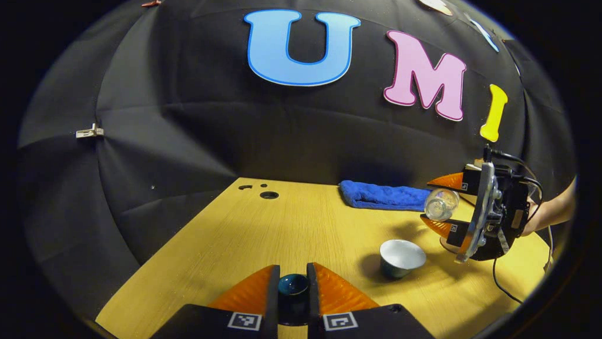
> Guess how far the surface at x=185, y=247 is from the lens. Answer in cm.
26.6 centimeters
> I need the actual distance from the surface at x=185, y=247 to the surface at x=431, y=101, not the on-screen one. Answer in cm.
81.2 centimeters
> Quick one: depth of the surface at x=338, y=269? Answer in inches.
10.5 inches
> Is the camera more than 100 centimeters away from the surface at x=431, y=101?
no
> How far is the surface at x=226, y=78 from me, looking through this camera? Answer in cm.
47.3 centimeters
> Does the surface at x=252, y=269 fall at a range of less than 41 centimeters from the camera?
yes
